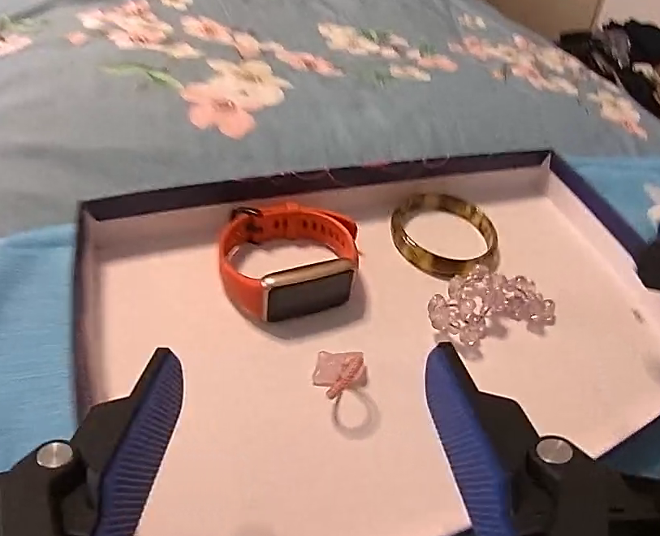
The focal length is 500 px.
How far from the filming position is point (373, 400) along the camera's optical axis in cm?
20.0

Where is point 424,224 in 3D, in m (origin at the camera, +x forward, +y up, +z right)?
(0.282, 0.024, 0.054)

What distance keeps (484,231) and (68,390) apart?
231 mm

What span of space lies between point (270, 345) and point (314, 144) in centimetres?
27.9

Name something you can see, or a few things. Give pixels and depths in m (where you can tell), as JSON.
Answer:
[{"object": "orange smartwatch", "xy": [290, 263]}, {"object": "mottled brown bangle", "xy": [446, 231]}, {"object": "shallow white tray", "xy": [217, 484], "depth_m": 0.166}, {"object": "floral quilt", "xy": [168, 44], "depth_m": 0.525}, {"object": "clear bead bracelet", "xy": [489, 309]}, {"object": "small pink ring", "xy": [344, 386]}]

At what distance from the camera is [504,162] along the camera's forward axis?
30.2 cm

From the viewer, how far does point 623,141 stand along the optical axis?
607 millimetres

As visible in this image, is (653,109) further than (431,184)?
Yes

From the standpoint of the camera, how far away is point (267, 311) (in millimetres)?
211

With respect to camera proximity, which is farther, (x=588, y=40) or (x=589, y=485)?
(x=588, y=40)

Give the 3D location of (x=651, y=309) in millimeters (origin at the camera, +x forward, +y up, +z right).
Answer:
(253, -28, 191)

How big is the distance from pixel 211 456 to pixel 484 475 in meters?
0.122

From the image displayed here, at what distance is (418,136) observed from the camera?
0.485 metres

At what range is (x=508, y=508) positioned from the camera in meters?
0.070

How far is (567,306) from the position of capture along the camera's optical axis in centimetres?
25.2

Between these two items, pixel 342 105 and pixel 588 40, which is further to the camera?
pixel 588 40

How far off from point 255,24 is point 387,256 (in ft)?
2.017

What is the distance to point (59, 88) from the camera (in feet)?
1.360
